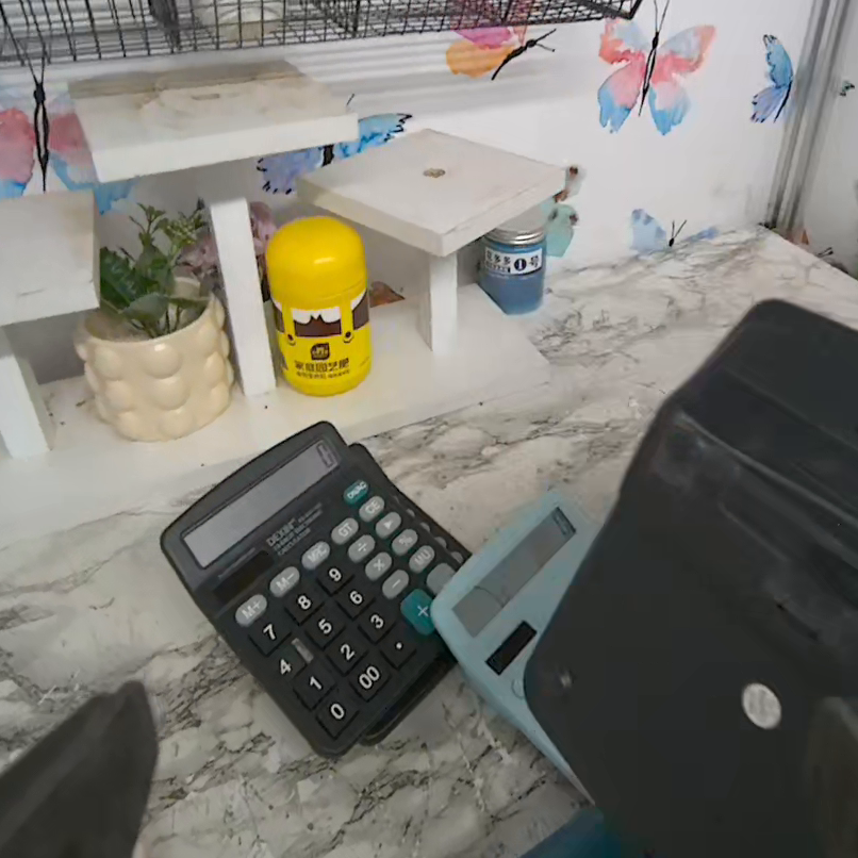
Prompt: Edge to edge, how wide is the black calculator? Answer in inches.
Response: Looks like 6.0 in.

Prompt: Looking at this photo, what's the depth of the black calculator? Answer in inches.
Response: Roughly 15.7 in from the viewpoint.

